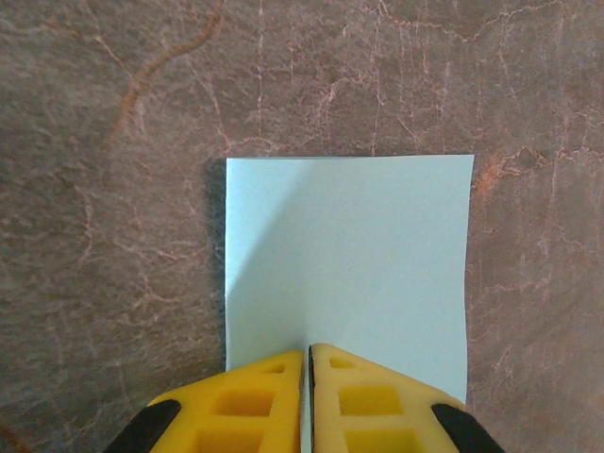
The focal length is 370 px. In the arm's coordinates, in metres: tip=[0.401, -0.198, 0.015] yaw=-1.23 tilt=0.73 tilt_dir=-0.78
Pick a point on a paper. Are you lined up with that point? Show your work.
Paper: at (346, 247)
Where the gripper would land if lowered vertically: (299, 362)
Offset right in the picture ≈ 0.015 m
Offset up in the picture ≈ 0.028 m
Picture right, in the arm's axes = (cos(yaw), sin(yaw)) = (cos(-1.23), sin(-1.23)) = (0.334, -0.942)
Picture up, in the arm's axes = (-sin(yaw), cos(yaw)) = (0.942, 0.334)
Move = offset right × picture right + offset up × picture up = 0.015 × (0.334, -0.942) + 0.028 × (0.942, 0.334) = (0.031, -0.005) m
Target = tip + move = (0.401, -0.198) + (0.031, -0.005) = (0.432, -0.203) m
Length of the move = √(0.031² + (-0.005)²) = 0.031 m
Lined up (within 0.02 m)? 0.031 ≥ 0.02, so no
